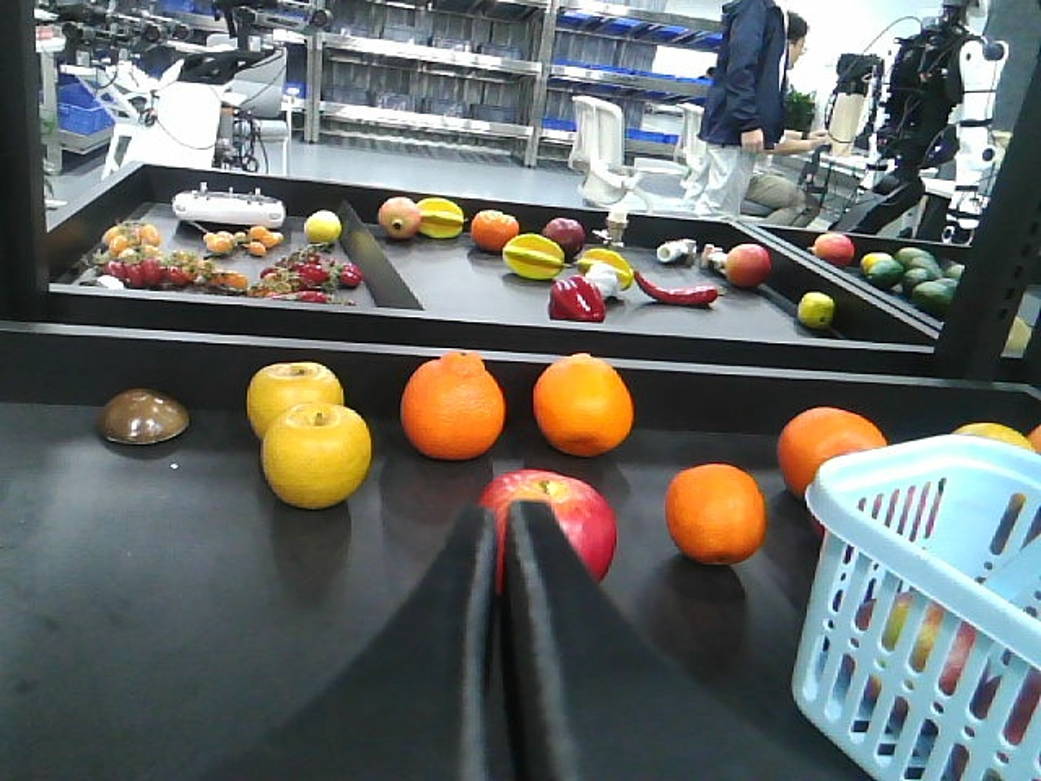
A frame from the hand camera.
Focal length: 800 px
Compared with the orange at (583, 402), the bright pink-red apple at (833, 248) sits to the right in the photo.
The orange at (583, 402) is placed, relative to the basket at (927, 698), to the left in this shot.
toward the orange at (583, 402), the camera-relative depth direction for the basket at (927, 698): farther
